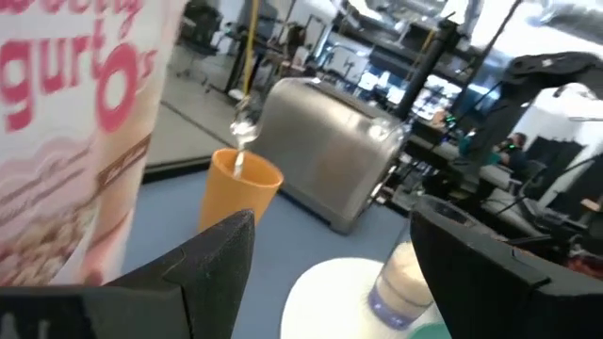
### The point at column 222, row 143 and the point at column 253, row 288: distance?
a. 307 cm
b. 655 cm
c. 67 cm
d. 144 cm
a

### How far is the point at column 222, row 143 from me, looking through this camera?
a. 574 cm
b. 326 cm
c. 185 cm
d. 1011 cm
b

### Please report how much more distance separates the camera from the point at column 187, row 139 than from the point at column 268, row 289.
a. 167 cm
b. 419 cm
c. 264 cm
c

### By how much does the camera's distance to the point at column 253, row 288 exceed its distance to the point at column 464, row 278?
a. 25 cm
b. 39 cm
a

